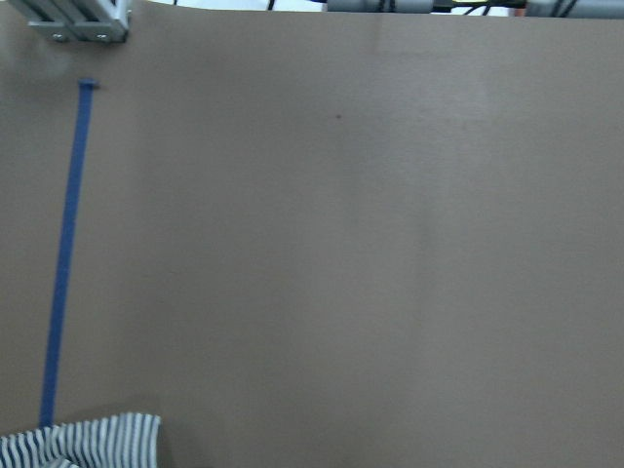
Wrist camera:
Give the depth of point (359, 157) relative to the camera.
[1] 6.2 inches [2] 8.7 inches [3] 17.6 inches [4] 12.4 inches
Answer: 4
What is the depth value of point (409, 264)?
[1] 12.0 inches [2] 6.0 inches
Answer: 1
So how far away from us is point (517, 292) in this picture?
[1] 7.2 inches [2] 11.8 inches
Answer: 2
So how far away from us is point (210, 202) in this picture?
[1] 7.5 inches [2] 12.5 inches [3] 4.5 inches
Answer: 2
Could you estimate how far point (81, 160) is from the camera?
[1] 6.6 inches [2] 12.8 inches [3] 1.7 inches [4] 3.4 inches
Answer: 2
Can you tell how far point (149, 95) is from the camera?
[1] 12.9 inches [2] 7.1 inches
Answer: 1
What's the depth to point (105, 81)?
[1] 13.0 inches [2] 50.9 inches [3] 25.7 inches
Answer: 1
